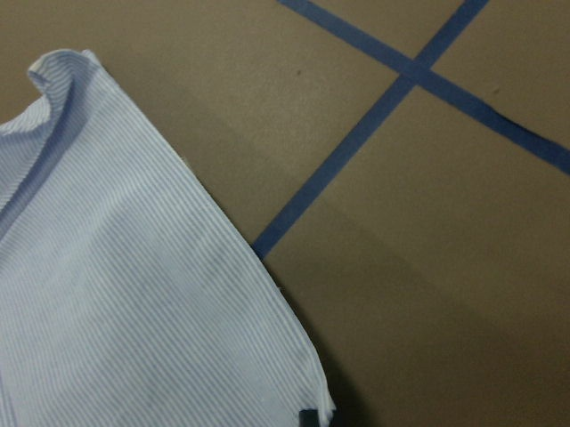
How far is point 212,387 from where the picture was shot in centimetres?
19.9

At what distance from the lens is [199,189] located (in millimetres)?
225

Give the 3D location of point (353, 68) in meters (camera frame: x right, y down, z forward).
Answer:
(0.036, -0.077, 0.221)

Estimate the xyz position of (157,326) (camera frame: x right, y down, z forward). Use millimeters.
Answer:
(-67, 59, 213)

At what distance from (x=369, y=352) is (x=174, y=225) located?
0.390 ft

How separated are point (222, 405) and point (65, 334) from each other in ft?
0.32

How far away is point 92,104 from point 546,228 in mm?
257

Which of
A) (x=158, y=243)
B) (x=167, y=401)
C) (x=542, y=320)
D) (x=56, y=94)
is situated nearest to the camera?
(x=542, y=320)

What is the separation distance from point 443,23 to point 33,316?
10.87 inches

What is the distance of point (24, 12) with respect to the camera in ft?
1.06

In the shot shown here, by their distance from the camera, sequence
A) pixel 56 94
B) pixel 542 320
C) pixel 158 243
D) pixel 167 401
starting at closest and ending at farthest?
pixel 542 320
pixel 167 401
pixel 158 243
pixel 56 94

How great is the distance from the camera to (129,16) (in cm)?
28.5

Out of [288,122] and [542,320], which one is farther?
[288,122]

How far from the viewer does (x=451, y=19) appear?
0.21 metres

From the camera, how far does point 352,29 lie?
0.23 meters

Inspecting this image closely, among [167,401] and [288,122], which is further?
[288,122]

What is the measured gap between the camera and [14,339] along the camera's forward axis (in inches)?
9.27

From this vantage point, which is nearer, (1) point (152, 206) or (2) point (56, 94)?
(1) point (152, 206)

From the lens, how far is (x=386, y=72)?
0.21 m

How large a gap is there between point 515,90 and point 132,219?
206 mm

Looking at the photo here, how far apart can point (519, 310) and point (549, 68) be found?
11.2 centimetres

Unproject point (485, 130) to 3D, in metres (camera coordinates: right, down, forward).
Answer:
(0.093, -0.038, 0.191)

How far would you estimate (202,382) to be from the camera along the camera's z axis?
20.1cm
